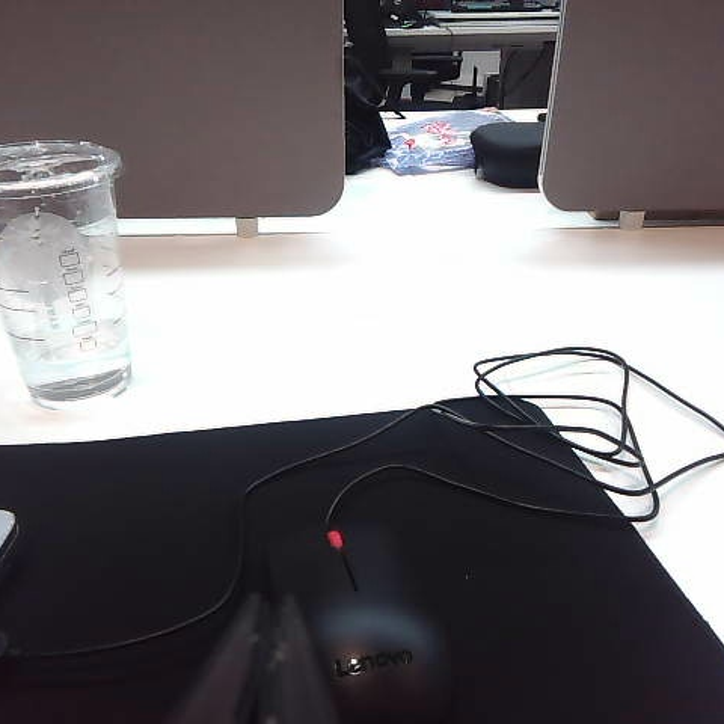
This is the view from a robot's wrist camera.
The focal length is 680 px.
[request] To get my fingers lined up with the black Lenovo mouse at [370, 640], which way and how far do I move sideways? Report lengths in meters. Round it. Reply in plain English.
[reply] The horizontal offset in the image from the tool tip to the black Lenovo mouse at [370, 640] is 0.02 m right.
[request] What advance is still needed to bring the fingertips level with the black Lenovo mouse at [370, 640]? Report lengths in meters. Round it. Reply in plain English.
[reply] Along the tool axis, the black Lenovo mouse at [370, 640] sits beyond the tool tip by 0.09 m.
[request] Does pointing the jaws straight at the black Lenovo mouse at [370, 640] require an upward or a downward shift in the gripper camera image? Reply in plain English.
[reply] In the wrist camera frame, the gripper points at the black Lenovo mouse at [370, 640] by going down.
